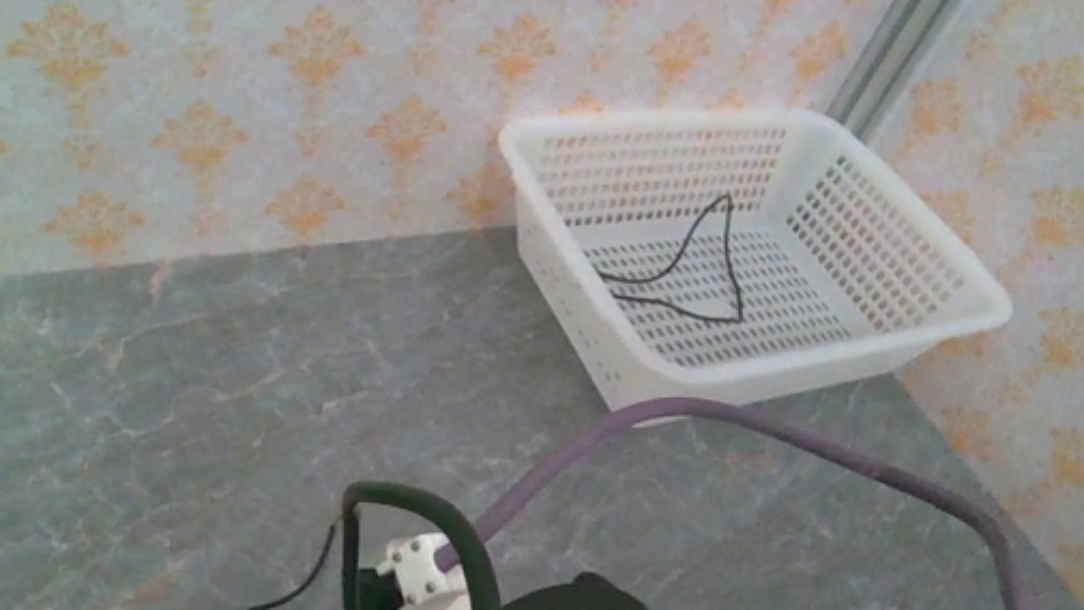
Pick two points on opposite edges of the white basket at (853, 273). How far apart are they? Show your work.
Actual size: about 35.0 cm
Edge pixels: (526, 263), (966, 248)
Size in pixels = sqrt((966 - 526)^2 + (263 - 248)^2) = 440 px
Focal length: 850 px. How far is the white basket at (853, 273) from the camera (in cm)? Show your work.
Distance from the camera = focal length * actual size / size in pixels = 850 * 35.0 / 440 = 67.6 cm
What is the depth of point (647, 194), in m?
0.730
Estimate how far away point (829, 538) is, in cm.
58.1
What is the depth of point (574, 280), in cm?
53.7
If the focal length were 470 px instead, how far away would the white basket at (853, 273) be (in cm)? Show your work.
Distance from the camera = focal length * actual size / size in pixels = 470 * 35.0 / 440 = 37.4 cm
